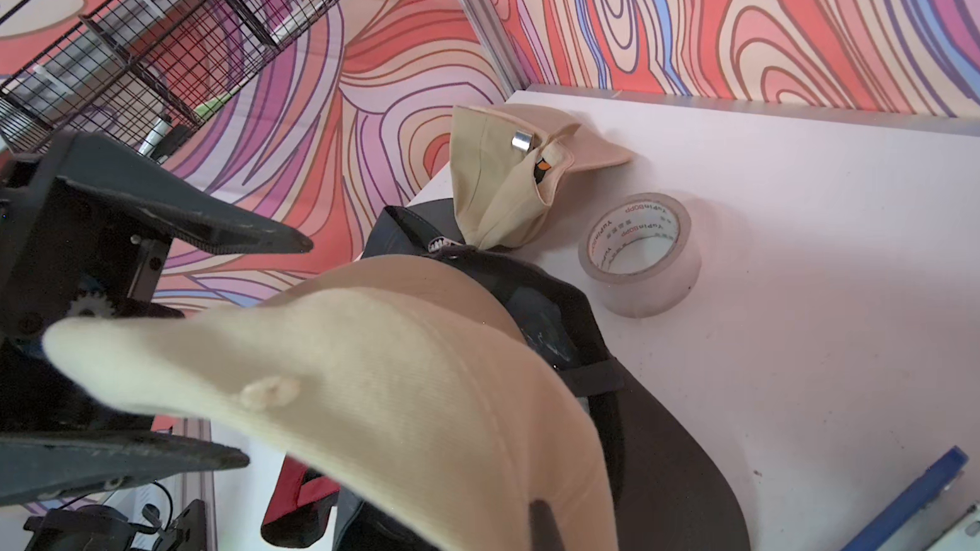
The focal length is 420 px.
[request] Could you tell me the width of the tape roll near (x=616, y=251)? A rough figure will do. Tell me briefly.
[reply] About 89 mm across.
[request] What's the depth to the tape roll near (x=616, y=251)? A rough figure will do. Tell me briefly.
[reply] Approximately 425 mm.
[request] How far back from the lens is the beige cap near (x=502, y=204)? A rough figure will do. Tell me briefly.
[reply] Depth: 425 mm.
